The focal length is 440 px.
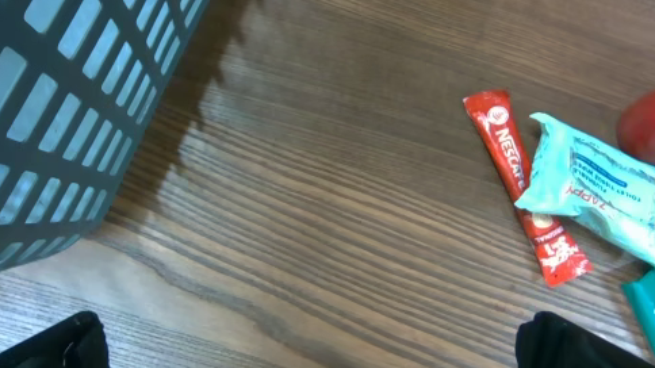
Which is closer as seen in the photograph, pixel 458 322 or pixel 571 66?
pixel 458 322

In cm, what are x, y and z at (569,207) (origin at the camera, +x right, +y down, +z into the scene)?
(16.5, 1.6, 30.2)

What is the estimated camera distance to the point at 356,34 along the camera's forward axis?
0.35m

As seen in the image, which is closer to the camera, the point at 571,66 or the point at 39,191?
the point at 39,191

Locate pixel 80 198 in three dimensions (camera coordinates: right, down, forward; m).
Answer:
(-0.145, 0.008, 0.254)

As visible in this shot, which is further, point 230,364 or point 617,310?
point 617,310

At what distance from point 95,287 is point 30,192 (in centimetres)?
13.1

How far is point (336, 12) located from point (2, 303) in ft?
1.06

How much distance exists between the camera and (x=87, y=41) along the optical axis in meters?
0.19

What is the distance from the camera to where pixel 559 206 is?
0.992 ft

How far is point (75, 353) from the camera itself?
83 millimetres

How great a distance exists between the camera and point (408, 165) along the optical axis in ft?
1.09

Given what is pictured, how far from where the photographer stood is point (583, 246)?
33.4 cm

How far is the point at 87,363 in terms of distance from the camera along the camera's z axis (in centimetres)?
8.7

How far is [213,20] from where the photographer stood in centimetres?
33.9

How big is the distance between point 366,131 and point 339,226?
0.07m

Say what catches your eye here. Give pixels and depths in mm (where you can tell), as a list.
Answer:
- large grey mesh basket [7, 84]
- teal packet [601, 186]: 307 mm
- red stick sachet [521, 179]: 322 mm

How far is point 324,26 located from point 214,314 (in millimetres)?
232
